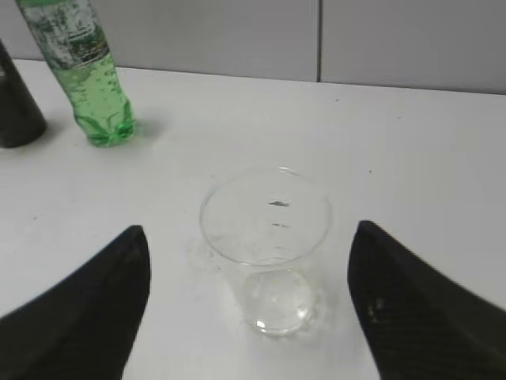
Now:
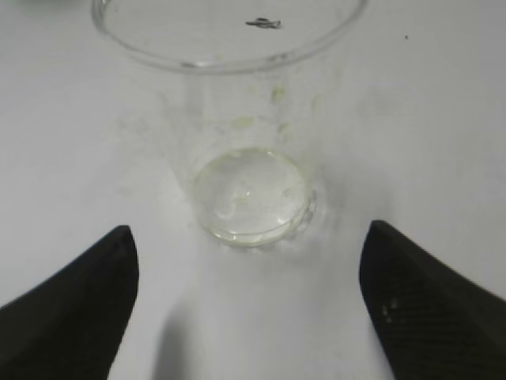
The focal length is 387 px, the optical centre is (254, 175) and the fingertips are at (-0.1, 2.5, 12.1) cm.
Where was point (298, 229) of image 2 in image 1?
[309, 323]
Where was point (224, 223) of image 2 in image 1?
[262, 320]
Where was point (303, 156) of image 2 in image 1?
[310, 270]
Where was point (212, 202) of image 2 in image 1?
[253, 305]
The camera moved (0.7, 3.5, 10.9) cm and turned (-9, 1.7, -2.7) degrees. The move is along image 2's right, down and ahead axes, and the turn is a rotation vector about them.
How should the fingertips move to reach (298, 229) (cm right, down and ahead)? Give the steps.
Match in image 1: (309, 323)
Lens distortion: small
Corrected for the turn = (309, 323) rotated by (9, -1.7, 2.7) degrees = (290, 258)
Disparity in y = 258 − 229 = 29 px
Pixels from centre = 258 − 175 = 83 px
Depth = (focal length × move down − pixels from centre × move ahead) / disparity = (387 × 3.5 − 83 × 10.9) / 29 = (1354.5 − 904.7) / 29 = 449.8 / 29 = 15.5 cm
Right of the camera = (x − centre x) × depth / focal length = (298 − 254) × 15.5 / 387 = 1.8 cm
Down from the camera = (y − centre y) × depth / focal length = (229 − 175) × 15.5 / 387 = 2.2 cm
Offset = (right, down, depth) − fingertips = (1.8, 2.2, 15.5) − (-0.1, 2.5, 12.1) = (1.9, -0.3, 3.4) cm
Would the fingertips close on that exact spot? no
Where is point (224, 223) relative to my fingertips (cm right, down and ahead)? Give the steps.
Match in image 1: (262, 320)
Lens distortion: small, but the point shifts too little to triangulate reliably
Depth ≈ 16.4 cm
Right of the camera = (x − centre x) × depth / focal length = (224 − 254) × 16.4 / 387 = -1.3 cm
Down from the camera = (y − centre y) × depth / focal length = (223 − 175) × 16.4 / 387 = 2.0 cm
Offset = (right, down, depth) − fingertips = (-1.3, 2.0, 16.4) − (-0.1, 2.5, 12.1) = (-1.2, -0.5, 4.3) cm
Would the fingertips close on that exact spot? no
